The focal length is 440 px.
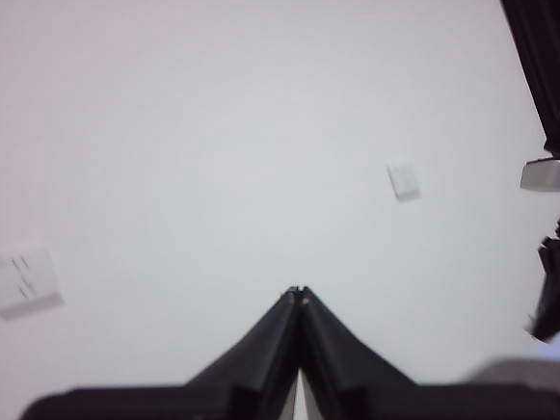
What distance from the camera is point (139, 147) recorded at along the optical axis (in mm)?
824

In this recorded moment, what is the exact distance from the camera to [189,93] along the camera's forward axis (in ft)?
2.864

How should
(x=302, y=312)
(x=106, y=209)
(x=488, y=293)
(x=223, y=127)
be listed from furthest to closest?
(x=488, y=293) > (x=223, y=127) > (x=106, y=209) > (x=302, y=312)

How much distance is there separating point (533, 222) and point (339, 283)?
0.527 meters

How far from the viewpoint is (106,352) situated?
28.71 inches

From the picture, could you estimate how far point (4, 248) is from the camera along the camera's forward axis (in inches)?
28.20

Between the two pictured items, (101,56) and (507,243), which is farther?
(507,243)

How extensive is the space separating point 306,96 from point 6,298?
2.189 ft

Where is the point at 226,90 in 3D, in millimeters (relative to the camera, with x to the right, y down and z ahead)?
(-107, -245, 900)

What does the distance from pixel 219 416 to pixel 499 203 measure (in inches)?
44.16

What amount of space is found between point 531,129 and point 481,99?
157 millimetres

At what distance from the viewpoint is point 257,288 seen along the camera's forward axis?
85.3 centimetres

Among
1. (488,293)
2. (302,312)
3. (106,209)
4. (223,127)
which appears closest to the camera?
(302,312)

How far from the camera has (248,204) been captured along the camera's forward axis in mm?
878

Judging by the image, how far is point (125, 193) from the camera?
80.1 cm

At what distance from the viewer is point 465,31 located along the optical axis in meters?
1.084

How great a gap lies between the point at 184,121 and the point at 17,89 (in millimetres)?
279

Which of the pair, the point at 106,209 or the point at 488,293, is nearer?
the point at 106,209

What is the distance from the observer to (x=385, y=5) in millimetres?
1037

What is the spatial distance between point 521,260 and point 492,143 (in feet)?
0.961

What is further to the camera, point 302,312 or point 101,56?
point 101,56

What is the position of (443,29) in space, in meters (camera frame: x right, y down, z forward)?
(0.403, -0.445, 1.071)

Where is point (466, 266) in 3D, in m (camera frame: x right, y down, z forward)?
(0.430, 0.130, 0.992)
